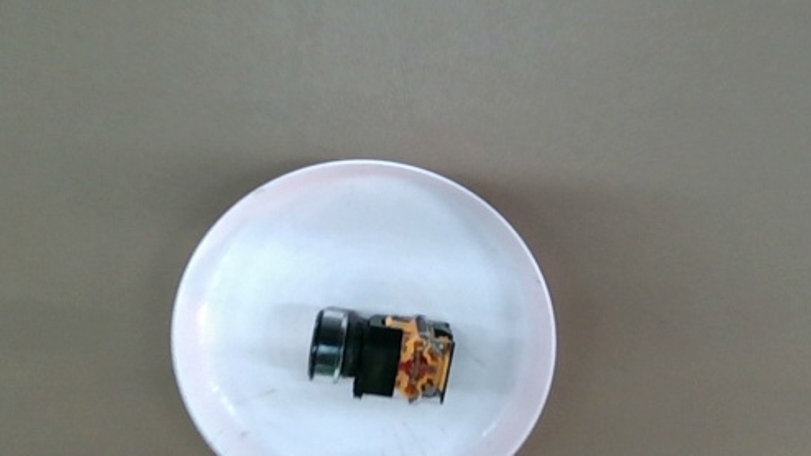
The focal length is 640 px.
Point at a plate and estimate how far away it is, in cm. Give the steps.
Pixel: (365, 237)
Opposite edges: (173, 340), (555, 340)
Apparent span = 555 - 173 = 382 px
Real span: about 18.5 cm
Depth = focal length * real span / apparent span = 640 * 18.5 / 382 = 31.0 cm
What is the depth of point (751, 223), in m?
0.313
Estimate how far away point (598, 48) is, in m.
0.293
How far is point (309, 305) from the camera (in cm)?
32.0
